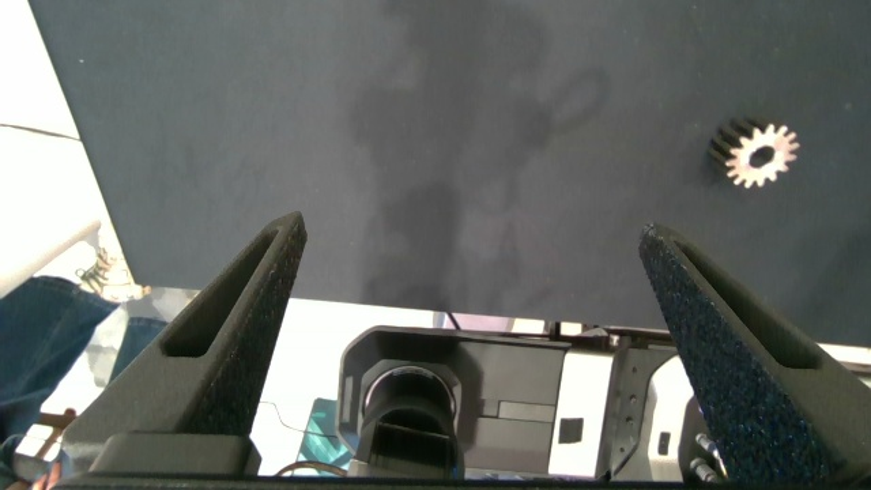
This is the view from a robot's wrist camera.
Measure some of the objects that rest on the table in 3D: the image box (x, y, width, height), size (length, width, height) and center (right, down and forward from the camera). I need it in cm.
metal gear: [709, 120, 90, 69]; [4.3, 3.8, 2.5]; [20.7, -6.4, 29.0] cm

